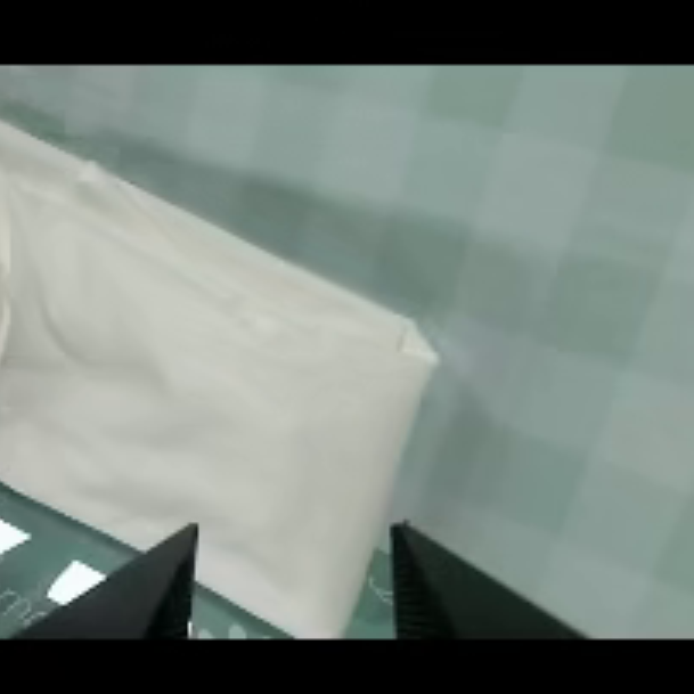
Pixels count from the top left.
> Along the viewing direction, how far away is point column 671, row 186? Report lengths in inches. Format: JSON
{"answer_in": 12.5}
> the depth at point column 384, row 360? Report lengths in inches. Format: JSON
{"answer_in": 13.8}
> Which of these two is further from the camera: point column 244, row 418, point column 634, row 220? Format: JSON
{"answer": "point column 244, row 418"}
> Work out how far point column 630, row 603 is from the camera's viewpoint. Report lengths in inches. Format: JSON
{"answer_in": 12.9}
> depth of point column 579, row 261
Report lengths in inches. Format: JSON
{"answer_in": 13.0}
